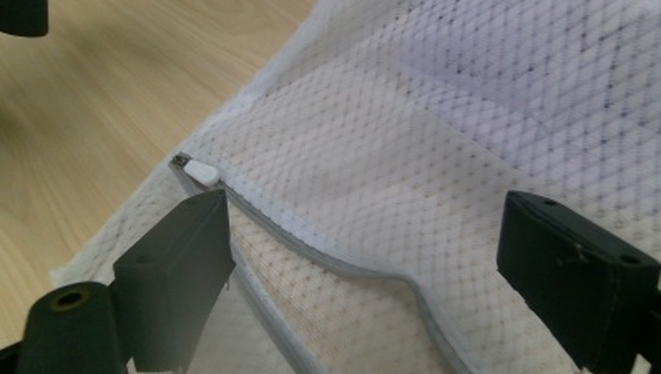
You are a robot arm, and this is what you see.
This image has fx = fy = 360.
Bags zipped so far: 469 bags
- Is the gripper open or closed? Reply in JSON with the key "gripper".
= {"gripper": "open"}
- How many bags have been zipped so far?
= 469 bags
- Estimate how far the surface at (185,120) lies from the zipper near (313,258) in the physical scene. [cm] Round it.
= 12
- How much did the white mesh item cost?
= Can't tell from the photo
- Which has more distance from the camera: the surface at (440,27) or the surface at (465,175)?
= surface at (440,27)
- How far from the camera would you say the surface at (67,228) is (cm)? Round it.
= 19
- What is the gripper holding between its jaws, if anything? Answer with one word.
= Nothing
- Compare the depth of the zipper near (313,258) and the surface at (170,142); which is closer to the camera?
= zipper near (313,258)
